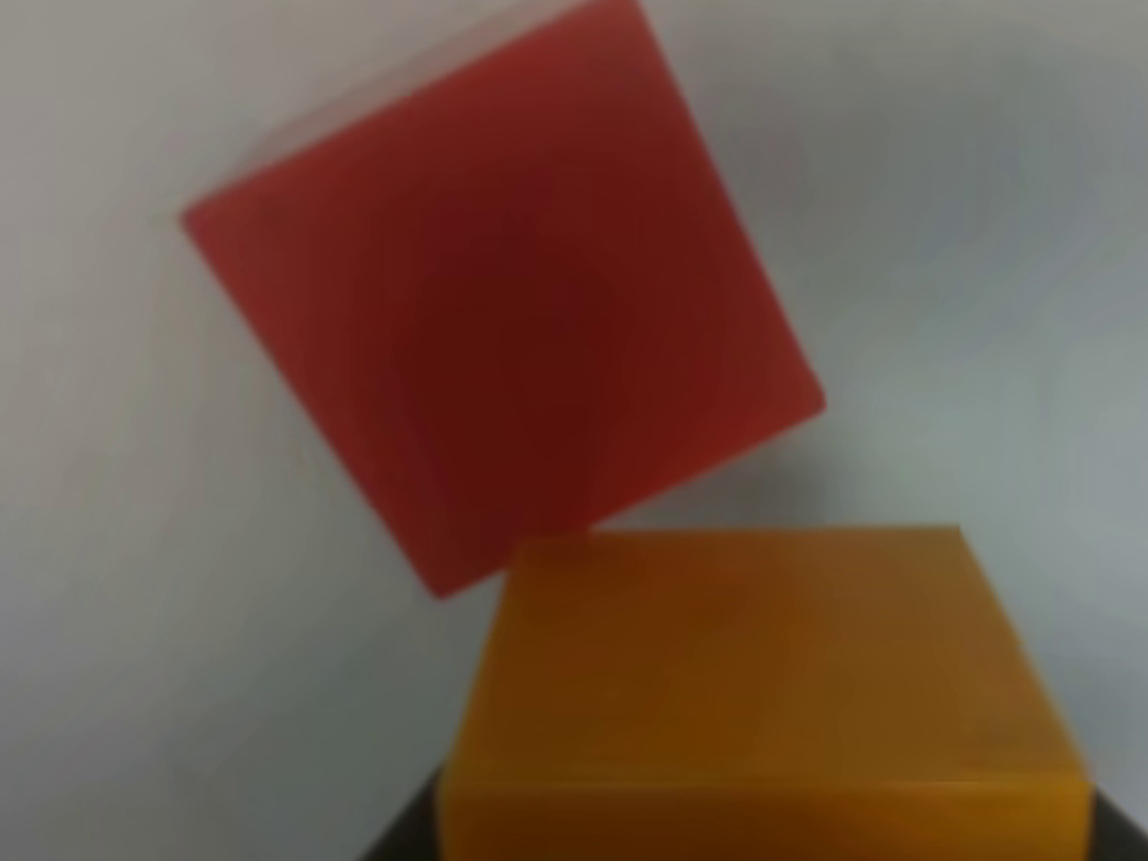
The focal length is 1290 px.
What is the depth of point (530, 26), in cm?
10.8
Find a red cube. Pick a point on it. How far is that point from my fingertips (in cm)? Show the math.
Where the fingertips would meet: at (730, 813), depth ≈ 12.0 cm
Red cube: at (506, 303), depth ≈ 11.4 cm
Ahead = object depth - fingertip depth = 11.4 - 12.0 = -0.6 cm
Right of the fingertips ≈ -2.0 cm
Down from the fingertips ≈ -4.7 cm
Total distance = √(ahead² + right² + down²) = √((-0.6)² + (-2.0)² + (-4.7)²) = 5.1 cm
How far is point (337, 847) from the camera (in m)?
0.17
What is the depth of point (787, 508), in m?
0.16
